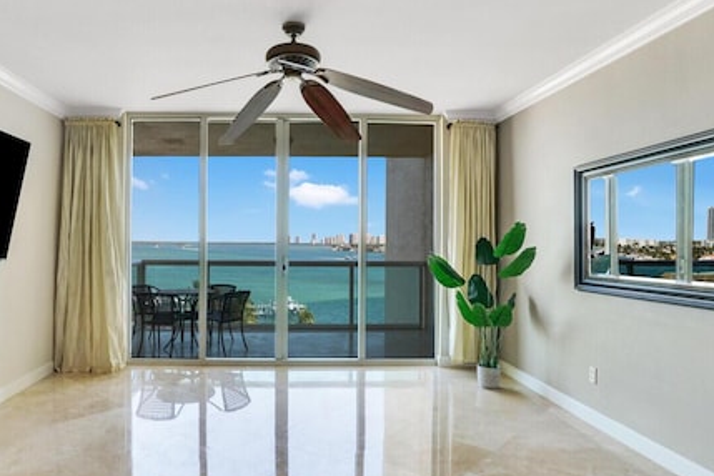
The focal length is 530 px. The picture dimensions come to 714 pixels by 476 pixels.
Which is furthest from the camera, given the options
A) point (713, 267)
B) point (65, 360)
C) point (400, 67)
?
point (65, 360)

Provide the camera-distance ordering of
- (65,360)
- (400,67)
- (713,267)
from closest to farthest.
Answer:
(713,267), (400,67), (65,360)

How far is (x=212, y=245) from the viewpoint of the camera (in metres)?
5.28

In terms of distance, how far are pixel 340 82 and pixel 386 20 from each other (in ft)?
1.70

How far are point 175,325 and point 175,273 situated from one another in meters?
0.53

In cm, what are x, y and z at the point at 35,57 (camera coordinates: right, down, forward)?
(-224, -126, 346)

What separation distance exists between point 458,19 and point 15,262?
3.73 m

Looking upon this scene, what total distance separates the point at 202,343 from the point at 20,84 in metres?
2.86

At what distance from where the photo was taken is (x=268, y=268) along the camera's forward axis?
17.6 feet

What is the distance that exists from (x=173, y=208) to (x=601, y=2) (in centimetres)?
398

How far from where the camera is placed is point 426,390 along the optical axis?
181 inches

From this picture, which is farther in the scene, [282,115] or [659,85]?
[282,115]

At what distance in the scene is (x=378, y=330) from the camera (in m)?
5.66

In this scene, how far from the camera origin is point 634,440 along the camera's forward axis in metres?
3.48

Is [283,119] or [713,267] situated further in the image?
[283,119]

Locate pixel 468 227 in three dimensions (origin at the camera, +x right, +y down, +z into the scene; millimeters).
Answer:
(1051, -103, 5314)

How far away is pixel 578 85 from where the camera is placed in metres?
4.13

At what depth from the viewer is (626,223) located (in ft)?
11.9

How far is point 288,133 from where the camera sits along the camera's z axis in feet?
17.5

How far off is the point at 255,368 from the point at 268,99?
303 cm

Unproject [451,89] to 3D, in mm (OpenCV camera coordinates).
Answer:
(765, -1238, 4558)

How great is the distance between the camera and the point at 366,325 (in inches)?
218
